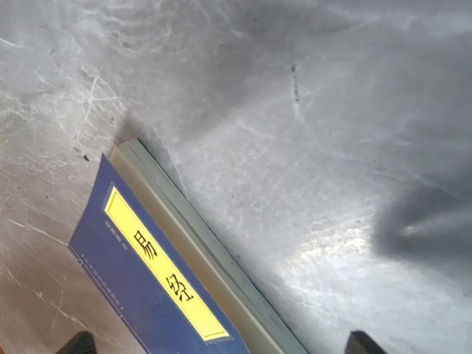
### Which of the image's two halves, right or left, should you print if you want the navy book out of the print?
right

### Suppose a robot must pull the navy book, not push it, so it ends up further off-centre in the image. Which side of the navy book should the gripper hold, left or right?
left

